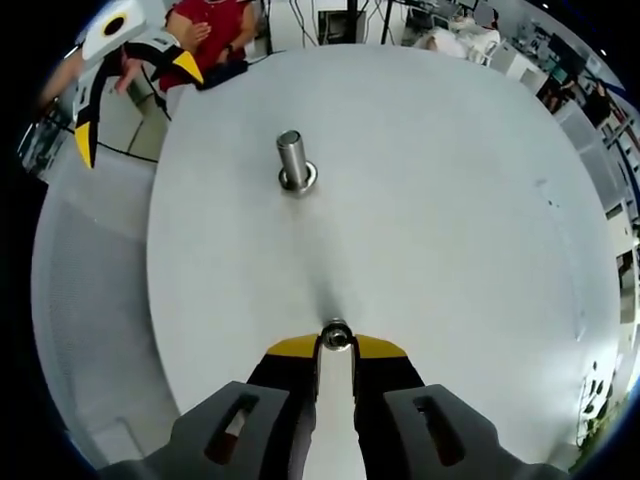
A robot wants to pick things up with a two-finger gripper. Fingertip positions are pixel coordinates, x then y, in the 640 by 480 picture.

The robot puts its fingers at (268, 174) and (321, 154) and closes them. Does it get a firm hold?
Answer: Yes

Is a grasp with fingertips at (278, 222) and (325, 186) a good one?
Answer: No

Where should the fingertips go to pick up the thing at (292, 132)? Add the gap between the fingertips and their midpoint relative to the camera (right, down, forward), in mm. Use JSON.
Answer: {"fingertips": [[266, 171], [323, 156]], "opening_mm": 49, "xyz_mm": [-27, -68, 167]}

